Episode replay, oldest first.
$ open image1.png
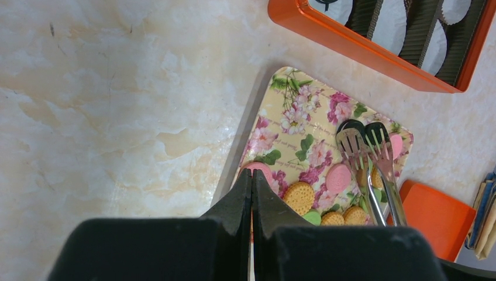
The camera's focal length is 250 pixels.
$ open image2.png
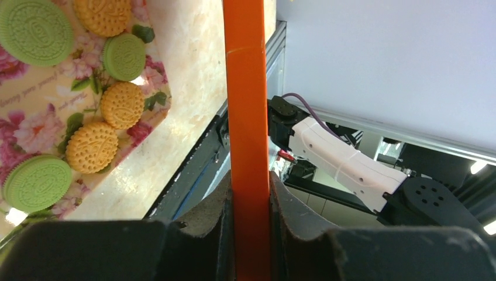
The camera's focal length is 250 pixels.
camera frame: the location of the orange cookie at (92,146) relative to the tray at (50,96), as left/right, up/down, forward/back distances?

Right: 0.9cm, then down: 3.9cm, then forward: 3.5cm

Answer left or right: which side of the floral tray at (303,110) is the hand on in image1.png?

Left

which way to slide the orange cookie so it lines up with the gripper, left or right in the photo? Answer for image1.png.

Left

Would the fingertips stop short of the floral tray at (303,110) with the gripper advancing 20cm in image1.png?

No

